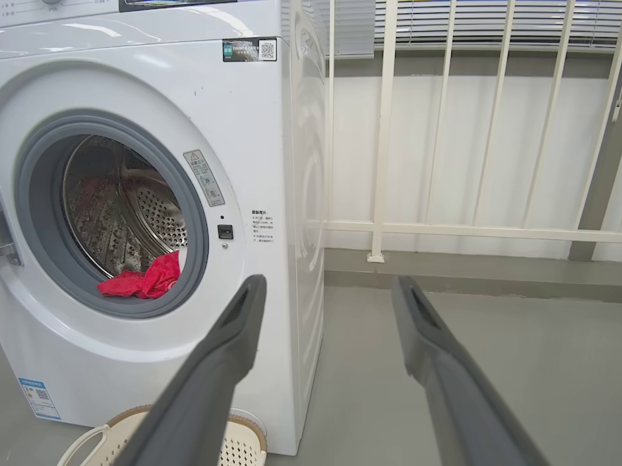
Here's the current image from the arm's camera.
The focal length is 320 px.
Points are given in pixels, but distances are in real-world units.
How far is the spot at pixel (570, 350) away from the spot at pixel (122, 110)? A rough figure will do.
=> ~125 centimeters
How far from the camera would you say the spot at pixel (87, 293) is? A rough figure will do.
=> ~56 centimeters
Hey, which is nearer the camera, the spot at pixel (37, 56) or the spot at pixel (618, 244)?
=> the spot at pixel (37, 56)
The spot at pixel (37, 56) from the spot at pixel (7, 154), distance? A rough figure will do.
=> ~17 centimeters
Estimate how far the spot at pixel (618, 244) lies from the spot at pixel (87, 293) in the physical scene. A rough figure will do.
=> ~194 centimeters
